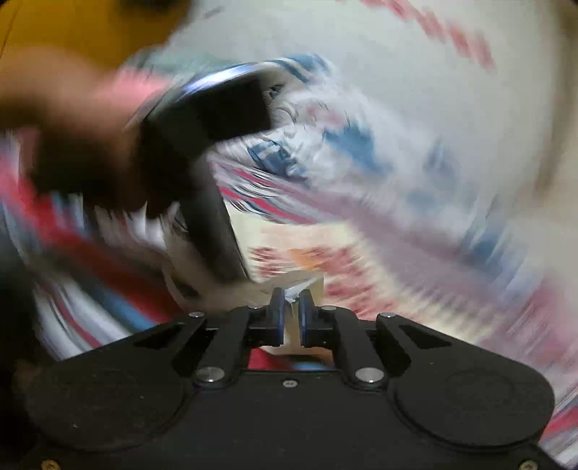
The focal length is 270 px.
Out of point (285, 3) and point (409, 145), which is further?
point (285, 3)

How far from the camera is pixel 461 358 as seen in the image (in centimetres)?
5.3

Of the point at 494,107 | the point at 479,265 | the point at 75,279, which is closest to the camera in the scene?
the point at 75,279

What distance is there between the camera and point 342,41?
1143 mm

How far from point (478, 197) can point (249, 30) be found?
151.4 cm

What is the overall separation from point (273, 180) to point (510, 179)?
4.362 feet

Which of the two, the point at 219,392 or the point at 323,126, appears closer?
the point at 219,392

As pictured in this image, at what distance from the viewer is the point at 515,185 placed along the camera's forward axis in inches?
42.49

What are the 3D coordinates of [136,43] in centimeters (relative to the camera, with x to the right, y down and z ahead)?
(-95.1, -117.5, 113.0)

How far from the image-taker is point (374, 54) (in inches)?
44.19

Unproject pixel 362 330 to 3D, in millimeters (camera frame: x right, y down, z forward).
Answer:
(23, 31, 81)

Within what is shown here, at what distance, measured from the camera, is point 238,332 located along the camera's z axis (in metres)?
0.078

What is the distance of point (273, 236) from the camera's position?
0.361 m

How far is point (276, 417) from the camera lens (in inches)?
1.74

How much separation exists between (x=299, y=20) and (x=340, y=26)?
0.233m

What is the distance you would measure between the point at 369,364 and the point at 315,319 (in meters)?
0.041

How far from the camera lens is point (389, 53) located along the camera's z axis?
1.098 meters

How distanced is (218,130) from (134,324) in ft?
0.451

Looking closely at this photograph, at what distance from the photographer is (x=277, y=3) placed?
114.8 centimetres

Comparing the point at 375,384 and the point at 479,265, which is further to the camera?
the point at 479,265

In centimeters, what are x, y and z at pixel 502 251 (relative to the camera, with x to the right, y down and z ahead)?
(55.9, 4.4, 54.7)

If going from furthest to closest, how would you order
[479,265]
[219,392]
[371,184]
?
[371,184] > [479,265] > [219,392]

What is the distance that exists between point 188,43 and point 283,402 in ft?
6.394
